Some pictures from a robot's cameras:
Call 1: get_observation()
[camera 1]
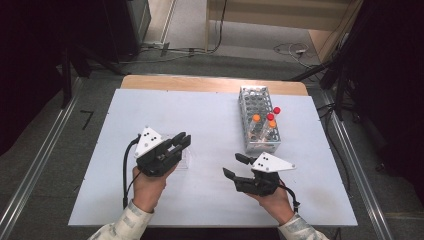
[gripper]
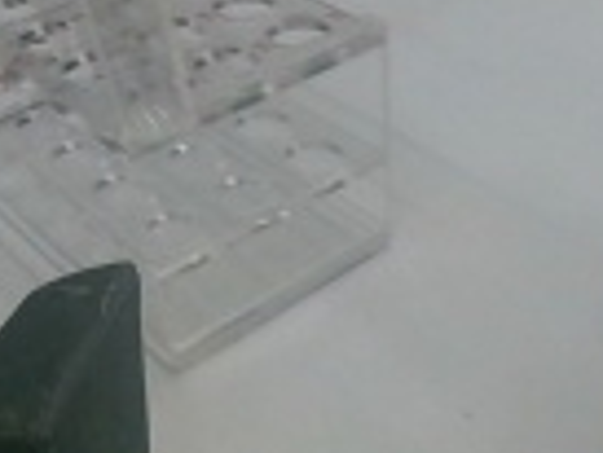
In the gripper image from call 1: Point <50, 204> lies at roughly 32 centimetres from the camera.
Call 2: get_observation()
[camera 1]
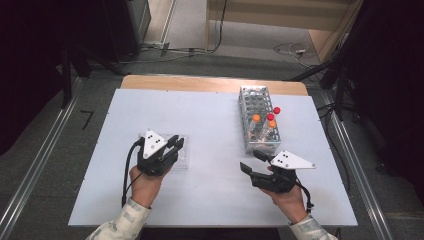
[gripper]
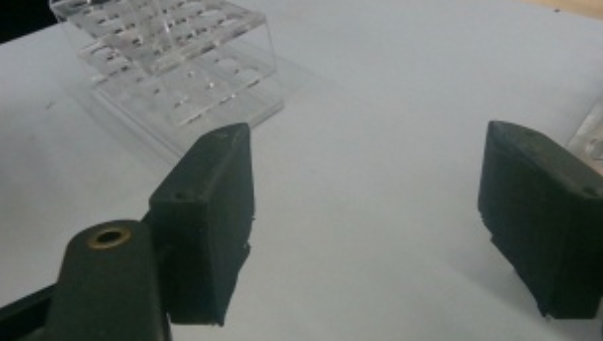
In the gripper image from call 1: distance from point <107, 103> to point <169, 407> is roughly 8 centimetres
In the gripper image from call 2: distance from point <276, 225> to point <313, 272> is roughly 4 centimetres
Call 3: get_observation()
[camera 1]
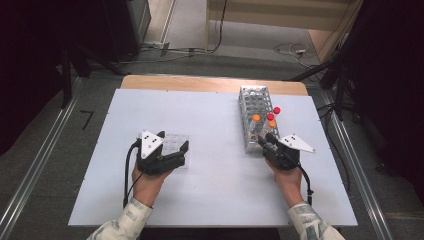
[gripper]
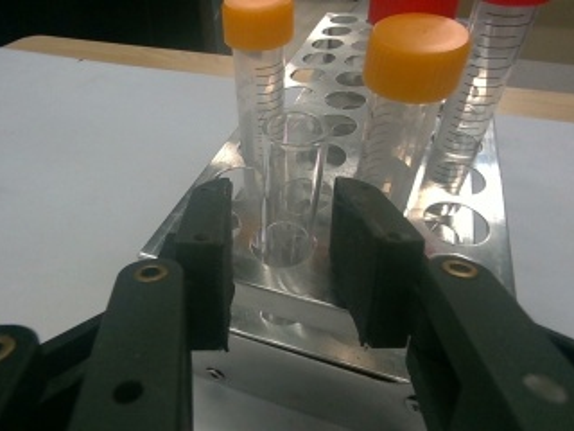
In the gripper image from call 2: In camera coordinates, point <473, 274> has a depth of 20 centimetres.
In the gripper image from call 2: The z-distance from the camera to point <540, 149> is 8 centimetres.
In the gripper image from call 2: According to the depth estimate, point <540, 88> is 29 centimetres from the camera.
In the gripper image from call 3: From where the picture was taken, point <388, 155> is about 9 centimetres away.
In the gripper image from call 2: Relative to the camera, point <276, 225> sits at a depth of 24 centimetres.
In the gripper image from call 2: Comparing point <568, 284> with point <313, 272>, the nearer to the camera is point <568, 284>.
